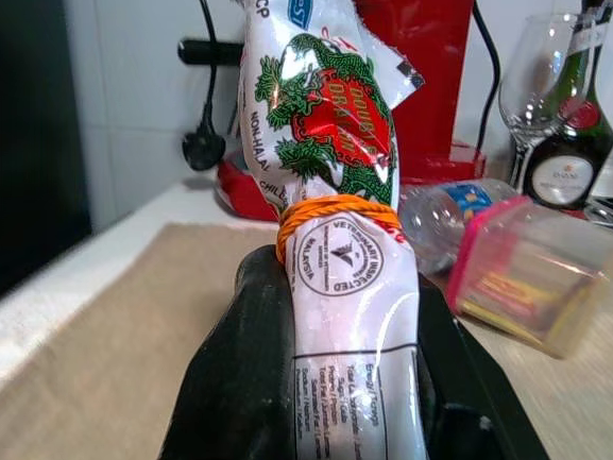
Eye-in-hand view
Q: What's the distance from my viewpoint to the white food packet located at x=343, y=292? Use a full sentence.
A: The scene depth at the white food packet located at x=343, y=292 is 6.5 cm.
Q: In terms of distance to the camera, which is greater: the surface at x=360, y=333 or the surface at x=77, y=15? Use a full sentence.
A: Comparing the surface at x=77, y=15 and the surface at x=360, y=333, the more distant object is the surface at x=77, y=15.
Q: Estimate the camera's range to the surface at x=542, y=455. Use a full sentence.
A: The estimated depth of the surface at x=542, y=455 from the camera is 5.5 cm.
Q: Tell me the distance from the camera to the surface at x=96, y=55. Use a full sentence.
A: The camera sees the surface at x=96, y=55 at a depth of 52.7 cm.
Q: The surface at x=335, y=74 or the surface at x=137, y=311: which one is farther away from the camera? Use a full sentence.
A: Looking at the surface at x=335, y=74 and the surface at x=137, y=311, the one further back is the surface at x=137, y=311.
